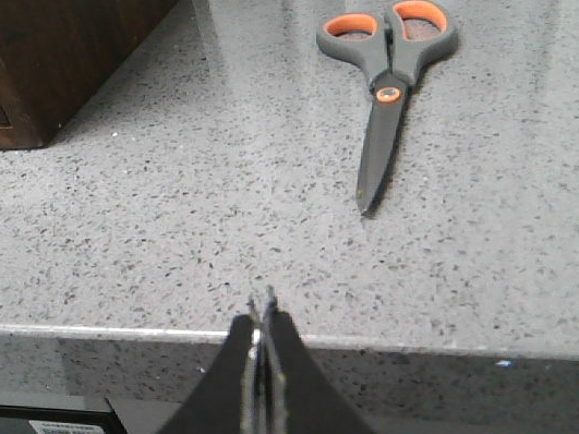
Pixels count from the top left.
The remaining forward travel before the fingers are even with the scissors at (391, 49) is 21.9 centimeters.
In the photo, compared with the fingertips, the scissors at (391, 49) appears higher.
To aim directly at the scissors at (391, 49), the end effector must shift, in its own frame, up.
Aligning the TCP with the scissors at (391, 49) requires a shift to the right.
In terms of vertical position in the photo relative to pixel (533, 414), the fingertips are further up.
